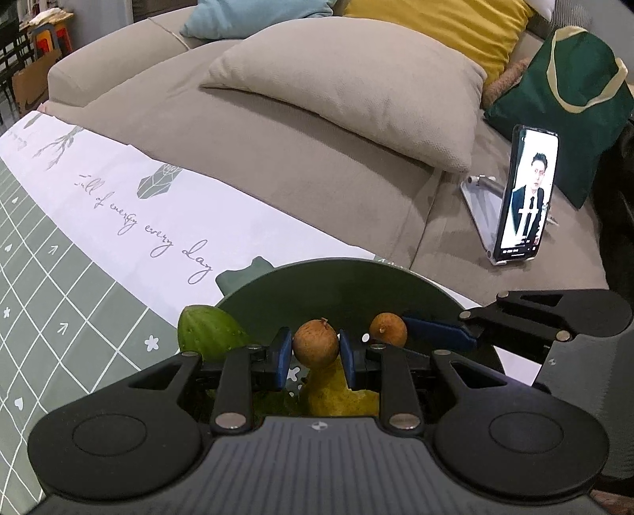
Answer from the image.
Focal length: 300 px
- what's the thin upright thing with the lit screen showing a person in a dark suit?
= it's a smartphone propped up on a stand.
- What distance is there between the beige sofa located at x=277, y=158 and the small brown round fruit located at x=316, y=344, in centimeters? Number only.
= 26.1
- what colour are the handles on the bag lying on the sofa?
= cream or pale beige
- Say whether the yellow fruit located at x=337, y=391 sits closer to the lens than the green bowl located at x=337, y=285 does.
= Yes.
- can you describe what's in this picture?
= a black gripper with blue tips is holding a small round brown fruit over a green bowl with other fruit, on a table covered with a printed cloth in front of a beige sofa with cushions.
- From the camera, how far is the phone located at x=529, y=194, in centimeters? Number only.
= 24.9
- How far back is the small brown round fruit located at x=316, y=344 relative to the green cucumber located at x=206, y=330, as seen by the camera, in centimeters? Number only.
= 2.4
